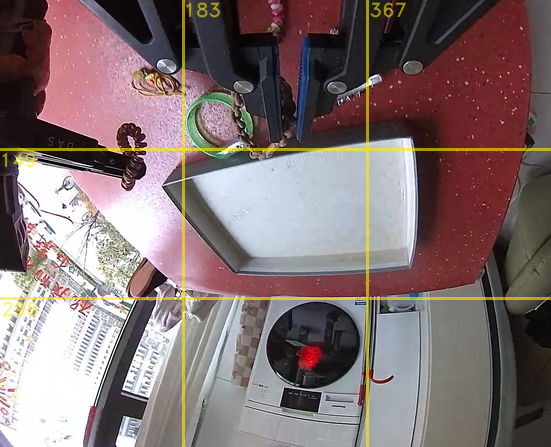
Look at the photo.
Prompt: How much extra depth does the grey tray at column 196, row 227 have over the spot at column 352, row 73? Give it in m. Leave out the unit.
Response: 0.286

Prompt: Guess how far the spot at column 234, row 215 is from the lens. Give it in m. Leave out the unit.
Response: 0.350

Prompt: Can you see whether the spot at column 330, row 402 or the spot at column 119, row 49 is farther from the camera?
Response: spot at column 330, row 402

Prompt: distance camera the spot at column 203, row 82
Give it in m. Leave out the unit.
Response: 0.209

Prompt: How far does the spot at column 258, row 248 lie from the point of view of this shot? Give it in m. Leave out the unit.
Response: 0.404

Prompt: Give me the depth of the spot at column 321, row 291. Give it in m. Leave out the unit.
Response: 0.487

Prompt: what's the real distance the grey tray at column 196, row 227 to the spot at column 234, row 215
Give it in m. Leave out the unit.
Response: 0.061

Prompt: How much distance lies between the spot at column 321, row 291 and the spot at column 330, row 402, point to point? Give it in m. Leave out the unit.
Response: 0.844

